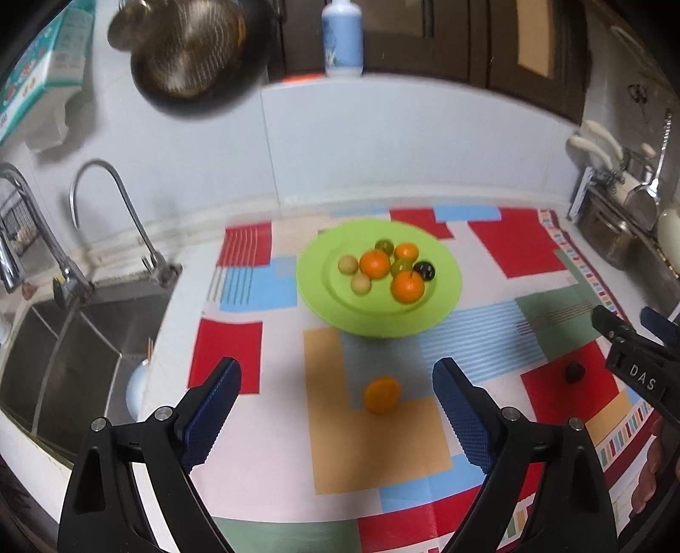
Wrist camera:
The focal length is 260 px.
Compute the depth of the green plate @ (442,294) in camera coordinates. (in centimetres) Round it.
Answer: The camera is 31 centimetres from the green plate @ (442,294).
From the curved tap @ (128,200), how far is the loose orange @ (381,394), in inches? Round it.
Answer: Close to 16 inches.
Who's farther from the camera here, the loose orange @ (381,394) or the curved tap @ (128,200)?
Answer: The curved tap is the farther one.
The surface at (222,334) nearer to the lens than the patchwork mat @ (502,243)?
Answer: Yes
